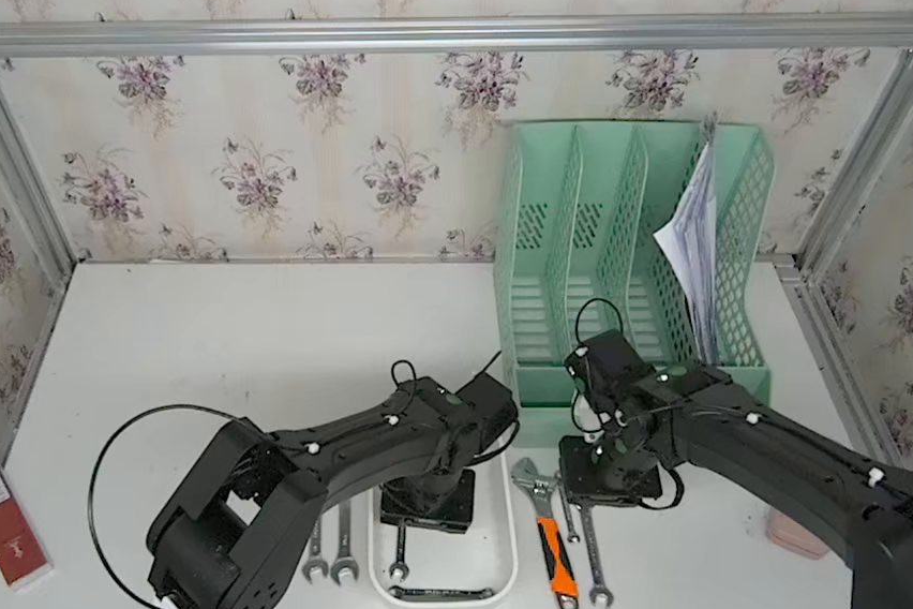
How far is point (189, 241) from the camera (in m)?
1.242
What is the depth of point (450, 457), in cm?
72.0
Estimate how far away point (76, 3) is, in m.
0.950
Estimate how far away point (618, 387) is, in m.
0.719
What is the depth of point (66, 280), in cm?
122.4
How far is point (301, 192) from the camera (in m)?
1.178
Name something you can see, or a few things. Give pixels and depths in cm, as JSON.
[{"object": "silver open end wrench", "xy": [600, 591], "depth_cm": 89.4}, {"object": "white papers in organizer", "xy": [689, 234], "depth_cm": 88.3}]
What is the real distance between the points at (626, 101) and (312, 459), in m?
0.755
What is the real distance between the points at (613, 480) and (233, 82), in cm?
70.8
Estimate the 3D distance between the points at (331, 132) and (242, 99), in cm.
12.8
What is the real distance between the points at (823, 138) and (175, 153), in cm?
92.1
